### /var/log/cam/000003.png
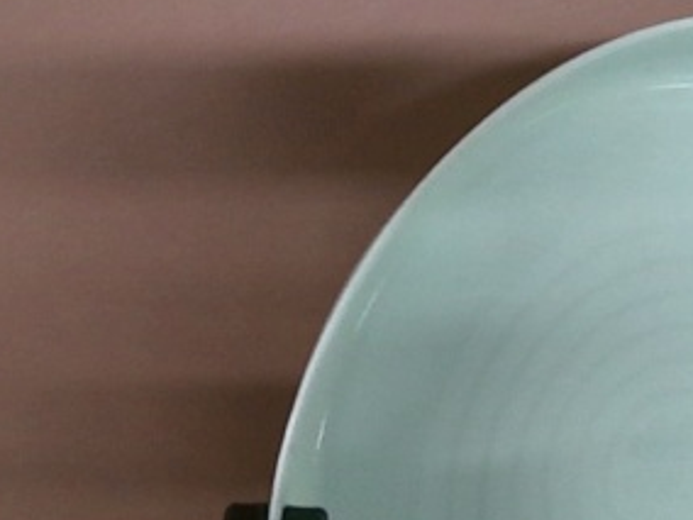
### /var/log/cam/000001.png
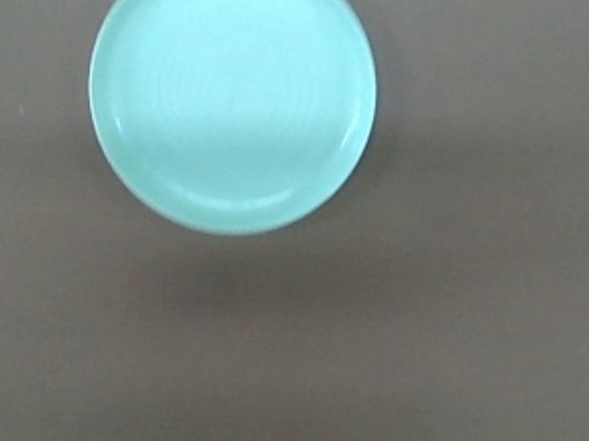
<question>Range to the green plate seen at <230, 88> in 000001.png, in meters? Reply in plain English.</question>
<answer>It's 0.508 meters away.</answer>
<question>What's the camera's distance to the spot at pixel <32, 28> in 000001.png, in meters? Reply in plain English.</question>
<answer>Roughly 0.500 meters.</answer>
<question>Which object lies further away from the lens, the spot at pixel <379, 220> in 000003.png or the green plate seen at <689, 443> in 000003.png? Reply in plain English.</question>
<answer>The spot at pixel <379, 220> in 000003.png is further.</answer>
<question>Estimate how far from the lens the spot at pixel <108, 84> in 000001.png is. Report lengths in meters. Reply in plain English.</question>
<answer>0.504 meters, roughly.</answer>
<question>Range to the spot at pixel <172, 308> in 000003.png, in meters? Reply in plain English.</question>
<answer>It's about 0.232 meters away.</answer>
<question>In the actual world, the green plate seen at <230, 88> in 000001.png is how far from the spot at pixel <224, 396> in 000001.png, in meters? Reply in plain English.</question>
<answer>0.226 meters</answer>
